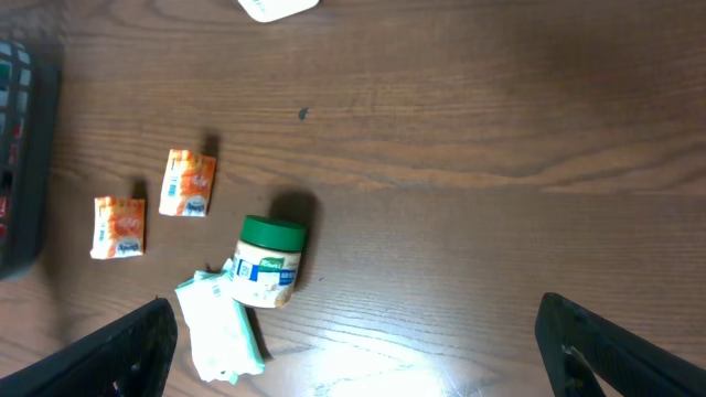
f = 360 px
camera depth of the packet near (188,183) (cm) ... 40.5
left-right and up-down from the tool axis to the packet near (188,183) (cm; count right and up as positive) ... (-18.5, -8.3)
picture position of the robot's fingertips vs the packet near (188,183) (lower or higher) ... lower
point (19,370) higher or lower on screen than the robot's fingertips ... lower
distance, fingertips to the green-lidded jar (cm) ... 26.6
